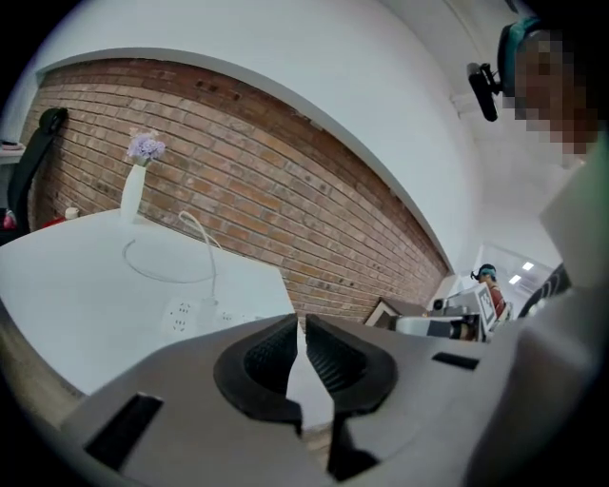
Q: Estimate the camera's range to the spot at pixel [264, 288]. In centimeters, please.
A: The spot at pixel [264, 288] sits about 48.1 cm away.
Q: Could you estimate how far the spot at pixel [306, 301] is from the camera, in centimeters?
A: 85.3 cm from the camera.
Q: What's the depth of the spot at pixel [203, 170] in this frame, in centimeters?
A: Approximately 47.6 cm.
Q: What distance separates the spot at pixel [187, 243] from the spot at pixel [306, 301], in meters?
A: roughly 0.705 m
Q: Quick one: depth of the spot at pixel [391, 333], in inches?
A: The camera is 2.6 in from the spot at pixel [391, 333].
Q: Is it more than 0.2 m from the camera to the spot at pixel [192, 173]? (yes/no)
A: Yes
